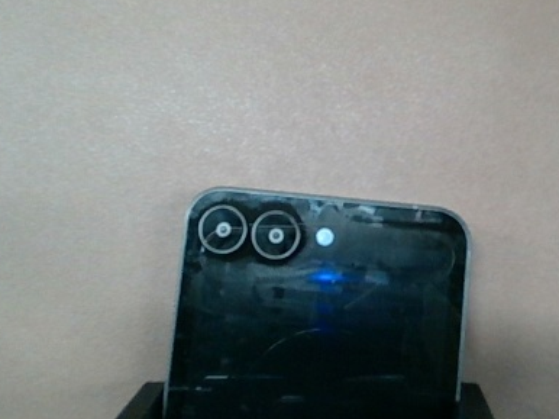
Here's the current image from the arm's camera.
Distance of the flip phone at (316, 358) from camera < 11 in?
yes
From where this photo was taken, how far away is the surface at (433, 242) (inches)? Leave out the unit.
5.5
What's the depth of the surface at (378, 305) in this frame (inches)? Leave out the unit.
5.5
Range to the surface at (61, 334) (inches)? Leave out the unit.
6.4
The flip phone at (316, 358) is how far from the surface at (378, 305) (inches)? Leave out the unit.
0.8
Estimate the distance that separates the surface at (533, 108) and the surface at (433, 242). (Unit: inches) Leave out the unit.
2.0
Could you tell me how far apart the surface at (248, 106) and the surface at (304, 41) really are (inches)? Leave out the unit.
1.0
